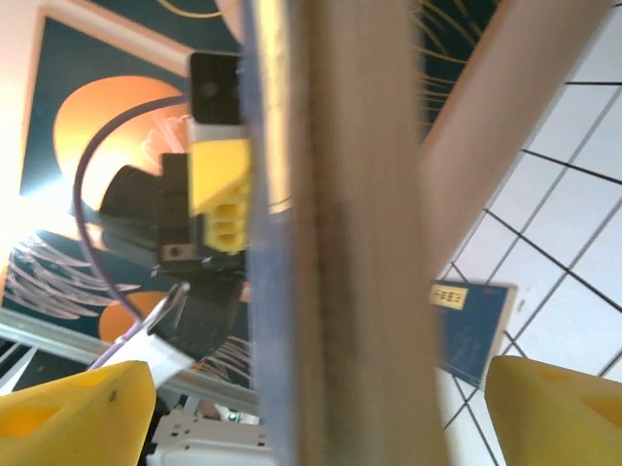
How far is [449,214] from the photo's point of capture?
66.3cm

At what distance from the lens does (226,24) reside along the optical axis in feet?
1.838

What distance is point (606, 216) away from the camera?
38.4 centimetres

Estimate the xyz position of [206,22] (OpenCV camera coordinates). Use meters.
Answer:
(-0.153, -0.315, 0.560)

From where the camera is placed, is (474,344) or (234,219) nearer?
(234,219)

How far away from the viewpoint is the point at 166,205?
0.221 meters

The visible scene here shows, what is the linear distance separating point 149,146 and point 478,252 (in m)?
0.537

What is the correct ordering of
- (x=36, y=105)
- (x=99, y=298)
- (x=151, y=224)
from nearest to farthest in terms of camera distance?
1. (x=151, y=224)
2. (x=36, y=105)
3. (x=99, y=298)

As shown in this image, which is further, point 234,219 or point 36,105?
point 36,105

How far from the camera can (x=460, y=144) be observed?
0.625 metres

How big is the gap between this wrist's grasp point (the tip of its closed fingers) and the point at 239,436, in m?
0.437

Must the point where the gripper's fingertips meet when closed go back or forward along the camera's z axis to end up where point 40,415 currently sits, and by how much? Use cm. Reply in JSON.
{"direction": "back", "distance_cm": 2.2}

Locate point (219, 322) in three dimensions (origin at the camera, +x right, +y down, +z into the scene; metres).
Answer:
(-0.075, 0.070, 0.314)

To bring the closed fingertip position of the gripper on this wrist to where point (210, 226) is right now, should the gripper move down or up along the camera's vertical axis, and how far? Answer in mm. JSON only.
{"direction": "up", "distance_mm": 39}

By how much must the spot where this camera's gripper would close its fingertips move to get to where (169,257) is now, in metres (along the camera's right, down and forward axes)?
(-0.084, -0.022, 0.130)

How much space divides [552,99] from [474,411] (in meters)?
0.435

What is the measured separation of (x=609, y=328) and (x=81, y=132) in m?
0.752

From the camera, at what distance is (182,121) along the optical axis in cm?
59.6

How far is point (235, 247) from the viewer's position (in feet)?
0.631

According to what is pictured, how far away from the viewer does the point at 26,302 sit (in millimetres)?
759

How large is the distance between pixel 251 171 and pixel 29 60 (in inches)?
25.72

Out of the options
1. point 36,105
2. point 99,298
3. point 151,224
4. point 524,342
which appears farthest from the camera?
point 99,298

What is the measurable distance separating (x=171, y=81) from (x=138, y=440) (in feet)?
1.997

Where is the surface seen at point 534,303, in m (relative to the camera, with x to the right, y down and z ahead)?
(0.253, 0.075, 0.431)

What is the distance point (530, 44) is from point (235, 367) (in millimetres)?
737

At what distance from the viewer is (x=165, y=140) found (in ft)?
1.995
